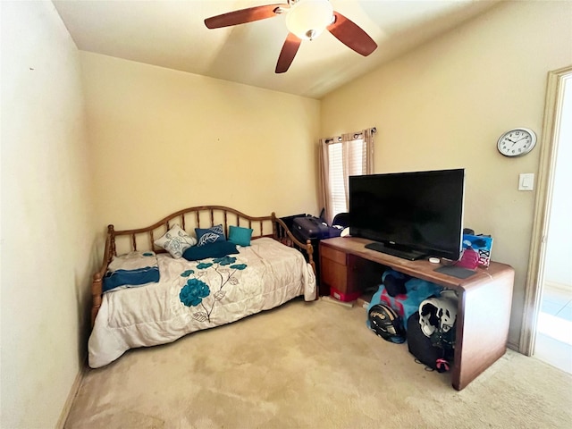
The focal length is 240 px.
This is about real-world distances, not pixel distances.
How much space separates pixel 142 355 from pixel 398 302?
2.05 metres

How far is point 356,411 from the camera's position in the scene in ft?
4.45

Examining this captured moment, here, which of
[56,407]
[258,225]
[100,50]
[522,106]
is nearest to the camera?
[56,407]

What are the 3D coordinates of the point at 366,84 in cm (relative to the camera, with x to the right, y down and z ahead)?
(94, -151, 282)

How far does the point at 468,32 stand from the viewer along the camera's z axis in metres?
1.92

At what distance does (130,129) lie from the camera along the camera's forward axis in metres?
2.53

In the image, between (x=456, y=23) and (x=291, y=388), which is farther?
(x=456, y=23)

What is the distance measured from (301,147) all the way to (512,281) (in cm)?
275

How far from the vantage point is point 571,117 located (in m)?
2.32

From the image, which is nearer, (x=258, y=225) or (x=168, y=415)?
(x=168, y=415)

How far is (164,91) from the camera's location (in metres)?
2.65

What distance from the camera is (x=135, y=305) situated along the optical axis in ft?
5.94

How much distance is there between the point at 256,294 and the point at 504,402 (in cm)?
178

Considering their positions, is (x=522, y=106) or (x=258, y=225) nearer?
(x=522, y=106)

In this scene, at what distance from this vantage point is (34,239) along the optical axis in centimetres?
120

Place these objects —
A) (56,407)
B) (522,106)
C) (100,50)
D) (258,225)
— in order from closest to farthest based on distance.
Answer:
(56,407), (522,106), (100,50), (258,225)

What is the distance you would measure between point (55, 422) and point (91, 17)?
2625 millimetres

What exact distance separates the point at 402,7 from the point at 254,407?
9.31ft

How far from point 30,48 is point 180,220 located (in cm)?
182

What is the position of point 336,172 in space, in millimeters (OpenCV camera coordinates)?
(706, -581, 3383)

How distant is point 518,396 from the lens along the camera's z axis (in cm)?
142

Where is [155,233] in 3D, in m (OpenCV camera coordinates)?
(-1.48, 0.22, 2.73)

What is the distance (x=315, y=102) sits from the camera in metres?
3.63
